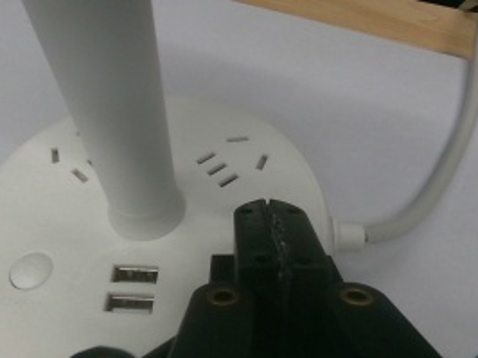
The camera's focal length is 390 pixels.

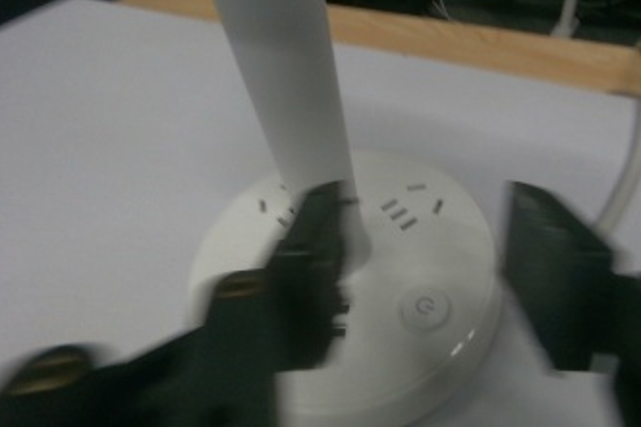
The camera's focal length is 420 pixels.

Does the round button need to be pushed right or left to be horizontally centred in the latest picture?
left

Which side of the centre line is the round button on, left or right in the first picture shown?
left

